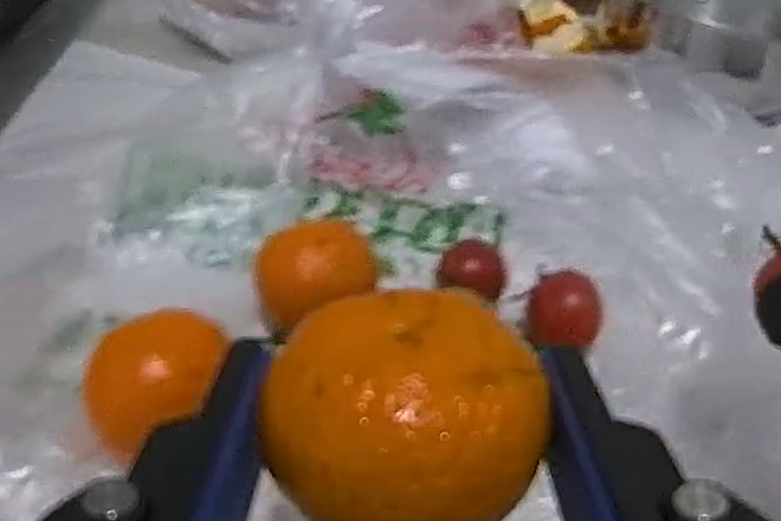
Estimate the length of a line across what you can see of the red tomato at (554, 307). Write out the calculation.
Physical span ~ 2.5 cm
Endpoints: (528, 306), (603, 311)
Span in pixels = sqrt((603 - 528)**2 + (311 - 306)**2) = 75 px
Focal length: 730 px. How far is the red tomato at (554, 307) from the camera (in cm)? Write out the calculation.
Distance from the camera = focal length * physical span / span in pixels = 730 * 2.5 / 75 = 24.3 cm
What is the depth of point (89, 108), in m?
0.35
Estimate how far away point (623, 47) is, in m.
0.44
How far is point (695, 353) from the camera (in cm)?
23.2
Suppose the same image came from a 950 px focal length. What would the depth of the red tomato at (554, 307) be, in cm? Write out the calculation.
Distance from the camera = focal length * physical span / span in pixels = 950 * 2.5 / 75 = 31.7 cm
